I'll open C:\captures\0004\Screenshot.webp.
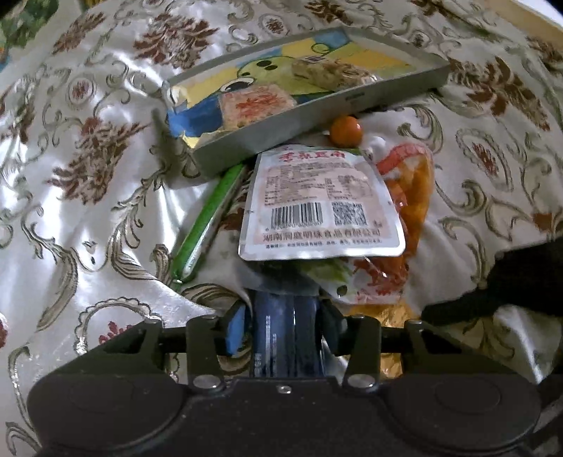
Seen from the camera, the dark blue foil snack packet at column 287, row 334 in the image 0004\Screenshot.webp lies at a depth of 12.4 centimeters.
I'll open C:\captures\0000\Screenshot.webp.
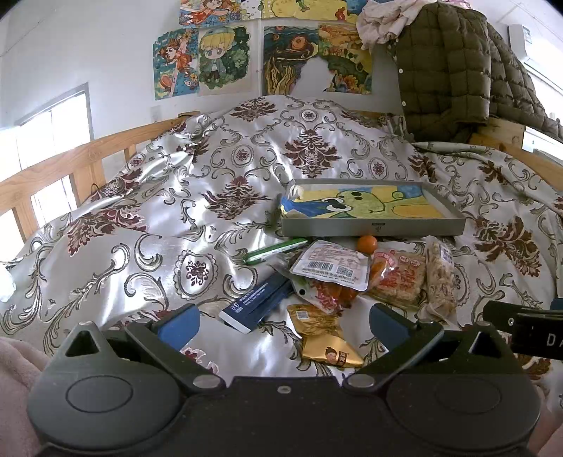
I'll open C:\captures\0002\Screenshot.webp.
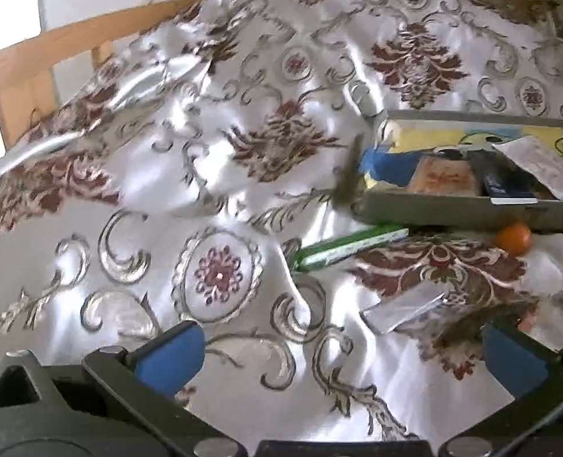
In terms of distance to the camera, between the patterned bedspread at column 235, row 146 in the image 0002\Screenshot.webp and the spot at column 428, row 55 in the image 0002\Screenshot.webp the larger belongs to the spot at column 428, row 55 in the image 0002\Screenshot.webp.
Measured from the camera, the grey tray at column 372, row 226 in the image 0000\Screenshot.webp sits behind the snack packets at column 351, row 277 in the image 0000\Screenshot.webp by 11.3 centimeters.
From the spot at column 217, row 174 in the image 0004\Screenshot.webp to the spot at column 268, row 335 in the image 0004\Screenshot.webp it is 16.4 centimeters.
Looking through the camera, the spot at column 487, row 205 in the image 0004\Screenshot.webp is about 18.4 centimeters away.
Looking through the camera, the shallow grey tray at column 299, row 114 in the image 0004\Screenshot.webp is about 22.1 centimeters away.
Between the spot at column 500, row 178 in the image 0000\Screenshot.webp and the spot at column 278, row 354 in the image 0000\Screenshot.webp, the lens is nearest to the spot at column 278, row 354 in the image 0000\Screenshot.webp.
